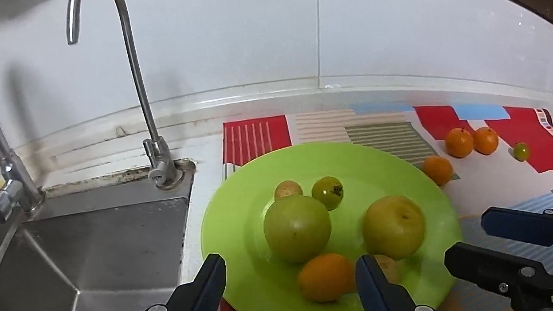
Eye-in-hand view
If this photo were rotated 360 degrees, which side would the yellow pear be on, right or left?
Right

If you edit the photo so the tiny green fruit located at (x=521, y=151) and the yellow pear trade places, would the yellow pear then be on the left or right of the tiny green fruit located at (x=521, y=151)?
Right

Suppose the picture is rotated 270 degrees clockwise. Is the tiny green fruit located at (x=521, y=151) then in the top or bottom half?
Top

